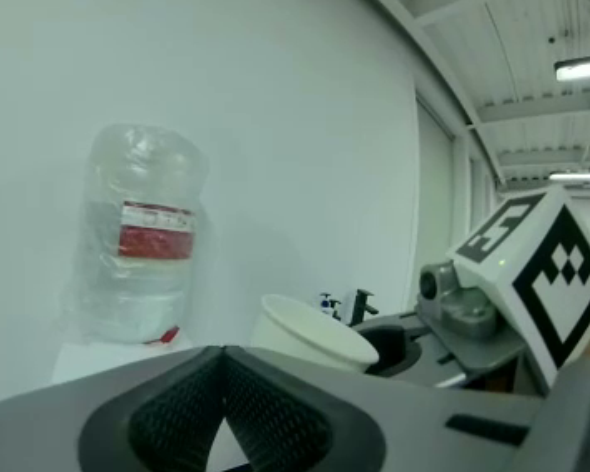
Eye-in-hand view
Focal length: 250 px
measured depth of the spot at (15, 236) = 34.9 centimeters
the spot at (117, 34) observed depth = 46.3 centimeters
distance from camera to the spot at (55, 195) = 40.9 centimeters
